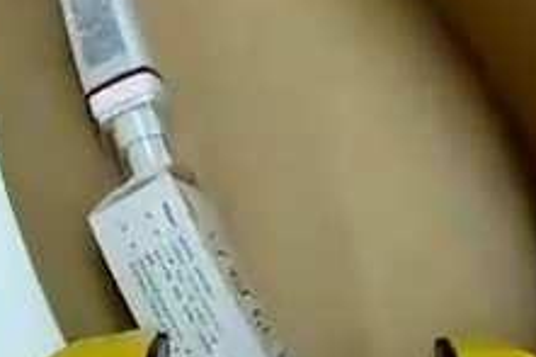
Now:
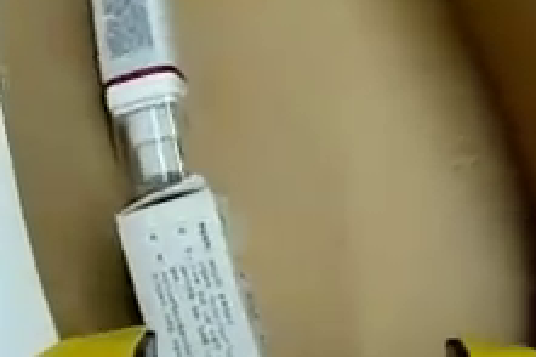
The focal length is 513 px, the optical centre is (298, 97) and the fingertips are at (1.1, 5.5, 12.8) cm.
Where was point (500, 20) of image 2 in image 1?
out of view
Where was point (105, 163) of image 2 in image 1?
[98, 169]
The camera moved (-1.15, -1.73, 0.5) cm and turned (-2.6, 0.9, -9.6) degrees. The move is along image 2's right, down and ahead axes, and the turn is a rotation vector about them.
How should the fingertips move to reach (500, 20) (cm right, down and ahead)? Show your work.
Match in image 1: out of view, so can't triangulate
Depth by eye ~ 17.6 cm
Right of the camera ~ 7.4 cm
Down from the camera ~ -2.8 cm
Offset = (right, down, depth) - fingertips = (7.4, -2.8, 17.6) - (1.1, 5.5, 12.8) = (6.3, -8.3, 4.8) cm
Between the fingers? no
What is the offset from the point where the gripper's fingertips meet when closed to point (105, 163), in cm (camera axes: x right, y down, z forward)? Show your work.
Match in image 1: (98, 169)
Lens distortion: large, but it mostly cancels out here
With the camera's turn undone = (98, 169) rotated by (2.6, -0.9, 9.6) degrees = (82, 111)
Shift in y = 111 - 163 = -52 px
Pixels from centre = 111 - 97 = 14 px
Depth = (focal length * move down - pixels from centre * move ahead) / shift = (513 * (-1.73) - 14 * 0.5) / (-52) = (-887.49 - 7) / (-52) = -894.49 / (-52) = 17.2 cm
Right of the camera ~ -6.8 cm
Down from the camera ~ 2.3 cm
Offset = (right, down, depth) - fingertips = (-6.8, 2.3, 17.2) - (1.1, 5.5, 12.8) = (-7.9, -3.2, 4.4) cm
Between the fingers? no
